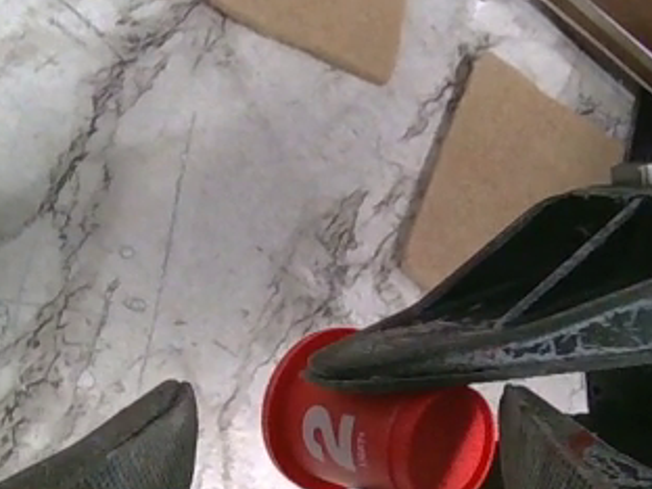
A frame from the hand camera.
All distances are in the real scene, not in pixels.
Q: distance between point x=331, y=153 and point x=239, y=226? 64 mm.
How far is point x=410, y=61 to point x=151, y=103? 146 mm.
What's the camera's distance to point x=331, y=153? 396 mm.
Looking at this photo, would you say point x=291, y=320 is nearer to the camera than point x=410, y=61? Yes.
